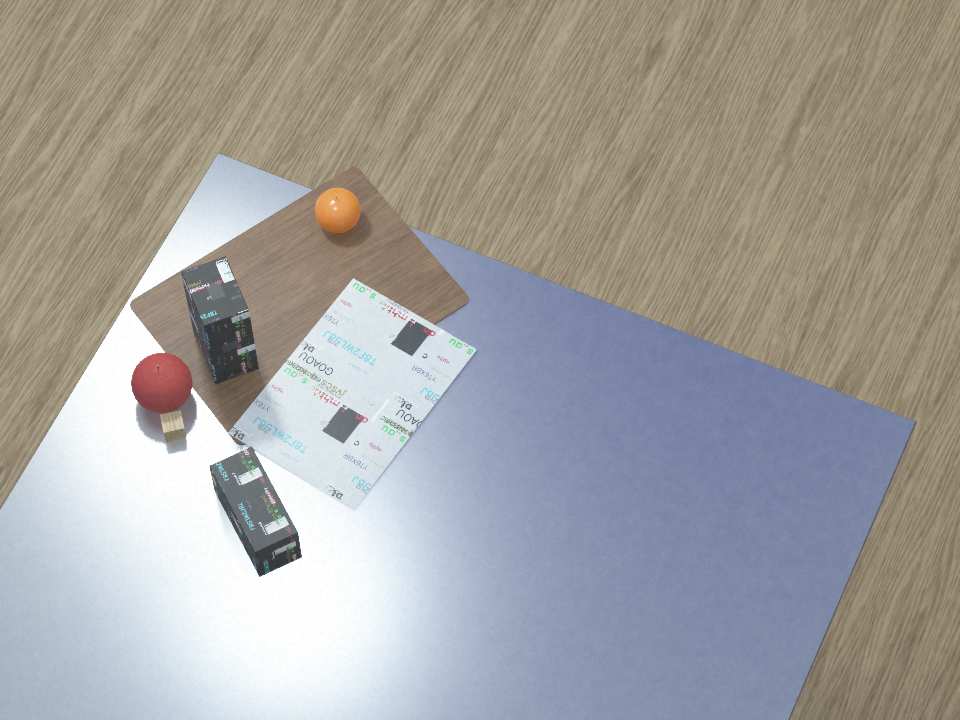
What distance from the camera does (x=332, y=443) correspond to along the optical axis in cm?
354.0

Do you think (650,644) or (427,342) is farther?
(427,342)

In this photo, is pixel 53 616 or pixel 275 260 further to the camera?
pixel 275 260

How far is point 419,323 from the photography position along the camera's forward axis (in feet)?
11.918

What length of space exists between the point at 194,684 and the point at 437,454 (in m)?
0.457

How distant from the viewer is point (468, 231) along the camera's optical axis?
4.684m

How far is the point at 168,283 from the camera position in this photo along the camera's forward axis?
3.669 metres

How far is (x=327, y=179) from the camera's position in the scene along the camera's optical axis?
4742 mm

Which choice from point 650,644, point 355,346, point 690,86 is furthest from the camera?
point 690,86

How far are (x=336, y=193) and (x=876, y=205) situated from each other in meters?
1.383

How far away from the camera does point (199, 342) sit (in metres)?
3.596

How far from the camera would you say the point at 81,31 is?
4913 mm

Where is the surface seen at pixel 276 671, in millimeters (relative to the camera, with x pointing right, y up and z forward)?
(-264, -404, 3378)

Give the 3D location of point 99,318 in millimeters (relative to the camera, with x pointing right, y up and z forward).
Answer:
(-672, 73, 4600)

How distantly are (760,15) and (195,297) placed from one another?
1.801 meters

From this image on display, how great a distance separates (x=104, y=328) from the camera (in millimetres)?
4590

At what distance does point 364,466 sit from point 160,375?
301 mm
